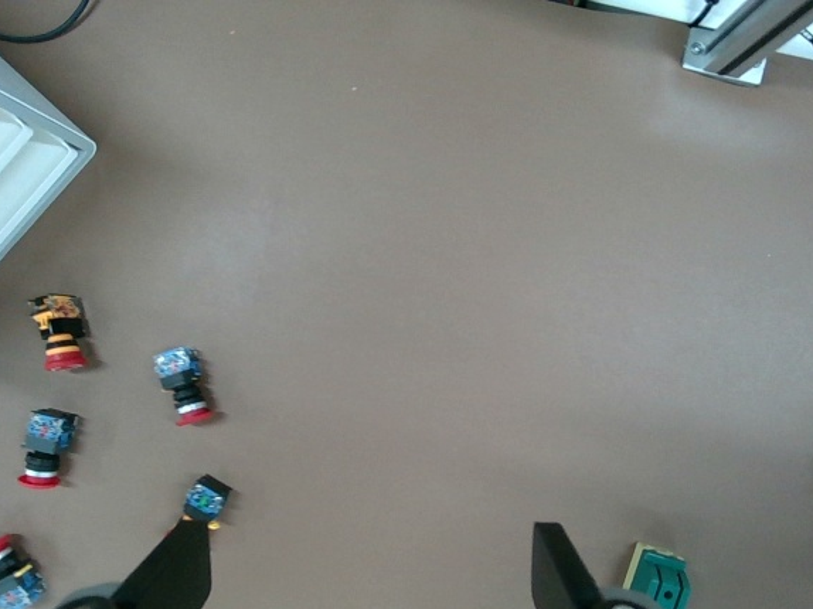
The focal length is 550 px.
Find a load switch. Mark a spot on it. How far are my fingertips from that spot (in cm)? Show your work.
Where the fingertips would meet: at (370, 553), depth ≈ 16.4 cm
Load switch: at (659, 578), depth ≈ 53.6 cm
Forward = object depth - fingertip depth = 53.6 - 16.4 = 37.2 cm
Right of the fingertips ≈ 26.0 cm
Down from the fingertips ≈ 16.7 cm
Distance = sqrt(forward^2 + right^2 + down^2) = sqrt(37.2^2 + 26.0^2 + 16.7^2) = 48.4 cm
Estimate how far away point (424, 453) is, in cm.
57.9
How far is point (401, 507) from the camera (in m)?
0.582
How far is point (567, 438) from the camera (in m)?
0.576
